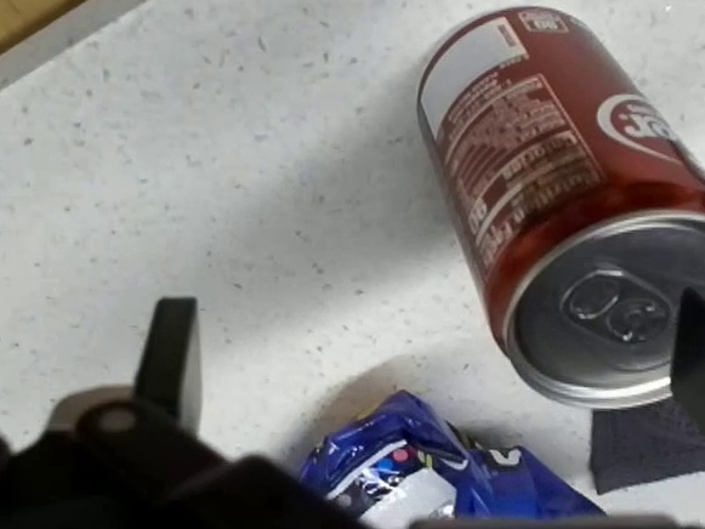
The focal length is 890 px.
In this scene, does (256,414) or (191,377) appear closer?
(191,377)

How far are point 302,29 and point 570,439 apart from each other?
0.21 m

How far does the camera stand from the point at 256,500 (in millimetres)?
93

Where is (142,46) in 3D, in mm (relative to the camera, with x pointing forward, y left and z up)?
(248, 60, 62)

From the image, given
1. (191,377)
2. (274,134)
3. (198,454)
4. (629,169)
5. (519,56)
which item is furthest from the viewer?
(274,134)

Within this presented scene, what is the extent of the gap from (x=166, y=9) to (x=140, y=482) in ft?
0.56

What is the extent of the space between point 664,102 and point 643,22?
2.9cm

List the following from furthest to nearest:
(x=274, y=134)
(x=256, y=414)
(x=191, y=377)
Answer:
(x=256, y=414) > (x=274, y=134) > (x=191, y=377)

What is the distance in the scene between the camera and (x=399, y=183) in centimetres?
28.6

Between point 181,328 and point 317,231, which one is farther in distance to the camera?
point 317,231

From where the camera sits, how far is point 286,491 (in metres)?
0.09

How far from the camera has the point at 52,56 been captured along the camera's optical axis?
0.25 m

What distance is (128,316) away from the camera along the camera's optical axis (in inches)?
12.13

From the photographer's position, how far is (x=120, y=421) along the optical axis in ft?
0.37

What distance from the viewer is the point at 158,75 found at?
0.25 m

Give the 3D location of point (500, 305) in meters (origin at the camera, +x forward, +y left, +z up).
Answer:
(0.189, -0.030, -0.008)

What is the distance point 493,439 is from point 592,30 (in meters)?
0.18

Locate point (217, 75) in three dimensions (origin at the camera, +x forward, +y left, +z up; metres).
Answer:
(0.256, 0.040, 0.055)

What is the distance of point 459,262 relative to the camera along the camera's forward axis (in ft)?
1.01

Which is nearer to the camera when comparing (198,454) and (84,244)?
(198,454)

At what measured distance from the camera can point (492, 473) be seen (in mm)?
336

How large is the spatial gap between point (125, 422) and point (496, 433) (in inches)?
10.68

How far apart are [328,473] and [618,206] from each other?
16.9 cm
